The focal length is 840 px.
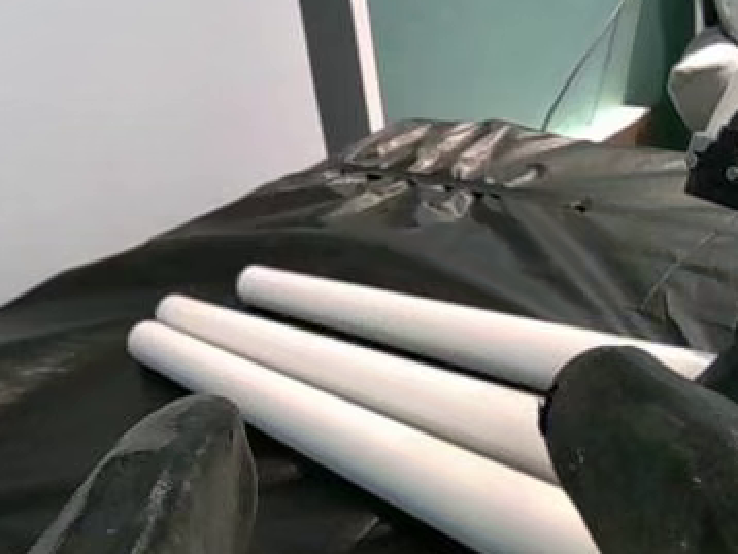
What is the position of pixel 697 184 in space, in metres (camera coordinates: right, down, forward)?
(0.133, -0.037, 0.346)

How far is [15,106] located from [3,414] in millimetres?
273

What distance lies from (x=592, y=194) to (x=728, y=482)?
522 millimetres

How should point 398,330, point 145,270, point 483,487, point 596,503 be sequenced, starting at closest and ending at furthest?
1. point 596,503
2. point 483,487
3. point 398,330
4. point 145,270

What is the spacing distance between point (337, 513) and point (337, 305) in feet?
0.447

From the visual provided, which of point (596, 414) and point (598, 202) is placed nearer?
point (596, 414)

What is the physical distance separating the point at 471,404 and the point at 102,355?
0.226 meters

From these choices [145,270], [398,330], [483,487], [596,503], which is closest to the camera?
[596,503]

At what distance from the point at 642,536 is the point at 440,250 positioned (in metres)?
0.448

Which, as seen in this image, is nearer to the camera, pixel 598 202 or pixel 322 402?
pixel 322 402

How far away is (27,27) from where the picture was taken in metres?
0.603

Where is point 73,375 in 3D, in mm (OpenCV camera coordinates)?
(-162, 54, 450)

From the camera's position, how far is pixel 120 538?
0.215 ft

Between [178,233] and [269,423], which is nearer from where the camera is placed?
[269,423]

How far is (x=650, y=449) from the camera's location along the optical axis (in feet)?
0.269

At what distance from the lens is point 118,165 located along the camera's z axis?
0.680 metres

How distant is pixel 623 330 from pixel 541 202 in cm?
16.6

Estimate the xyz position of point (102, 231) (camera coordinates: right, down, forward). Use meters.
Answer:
(-0.216, -0.036, 0.673)

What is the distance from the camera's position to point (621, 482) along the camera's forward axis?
0.286 ft

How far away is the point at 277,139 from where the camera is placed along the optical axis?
2.713 feet

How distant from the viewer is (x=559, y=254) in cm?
50.4

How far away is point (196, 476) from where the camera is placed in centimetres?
7.6

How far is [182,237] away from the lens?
60.3 cm
